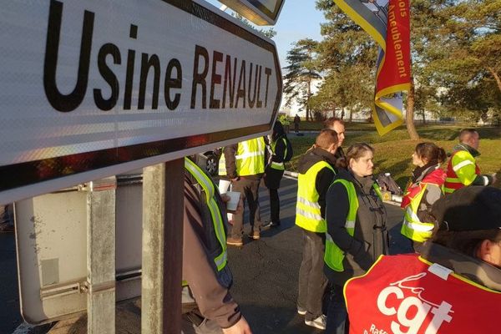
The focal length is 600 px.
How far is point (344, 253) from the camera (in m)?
4.45
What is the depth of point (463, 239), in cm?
282.3
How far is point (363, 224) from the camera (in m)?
4.35
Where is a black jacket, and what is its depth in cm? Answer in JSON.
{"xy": [364, 226], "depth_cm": 435.3}
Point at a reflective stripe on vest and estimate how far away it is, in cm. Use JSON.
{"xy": [211, 209], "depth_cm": 325.0}
